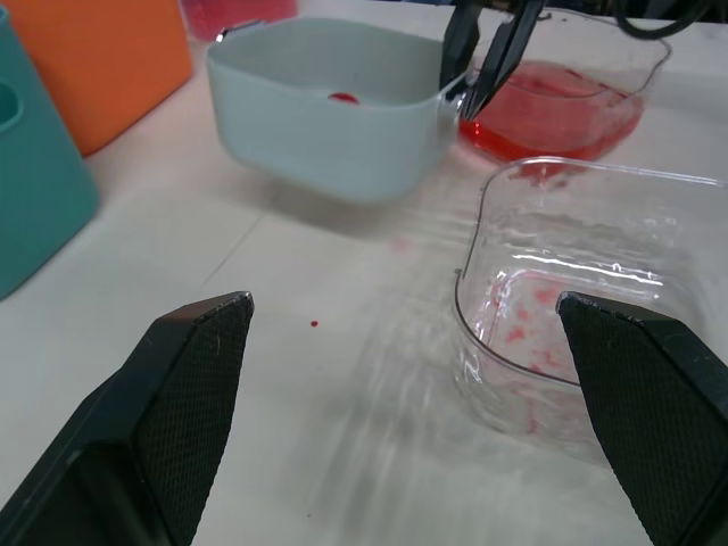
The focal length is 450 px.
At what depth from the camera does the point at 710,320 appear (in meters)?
0.256

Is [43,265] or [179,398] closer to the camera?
[179,398]

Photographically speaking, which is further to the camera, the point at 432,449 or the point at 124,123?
the point at 124,123

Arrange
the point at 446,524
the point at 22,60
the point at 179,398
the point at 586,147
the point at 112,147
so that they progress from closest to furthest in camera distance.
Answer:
the point at 179,398
the point at 446,524
the point at 22,60
the point at 586,147
the point at 112,147

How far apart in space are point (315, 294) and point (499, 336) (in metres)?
0.116

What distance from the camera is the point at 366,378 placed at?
0.810 ft

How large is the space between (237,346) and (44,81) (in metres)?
0.397

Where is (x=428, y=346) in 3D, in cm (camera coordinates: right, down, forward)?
(3.6, 4.1, 25.6)

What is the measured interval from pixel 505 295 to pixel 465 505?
5.06 inches

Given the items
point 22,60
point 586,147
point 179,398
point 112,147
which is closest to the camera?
point 179,398

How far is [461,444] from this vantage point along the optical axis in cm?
21.9

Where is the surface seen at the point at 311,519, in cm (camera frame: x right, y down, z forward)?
(-2.4, 11.0, 20.1)

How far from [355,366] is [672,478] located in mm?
196

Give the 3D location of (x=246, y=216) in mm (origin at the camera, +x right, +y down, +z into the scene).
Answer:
(-92, -45, 348)

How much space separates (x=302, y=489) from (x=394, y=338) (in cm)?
9.5

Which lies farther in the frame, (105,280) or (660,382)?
(105,280)

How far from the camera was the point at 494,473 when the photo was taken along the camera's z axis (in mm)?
209

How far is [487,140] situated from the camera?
1.217ft

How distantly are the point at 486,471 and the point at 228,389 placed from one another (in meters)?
0.167

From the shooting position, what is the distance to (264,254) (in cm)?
31.8

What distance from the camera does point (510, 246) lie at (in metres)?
0.307

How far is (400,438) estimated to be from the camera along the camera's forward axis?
8.79 inches

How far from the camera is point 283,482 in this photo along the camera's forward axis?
212 millimetres
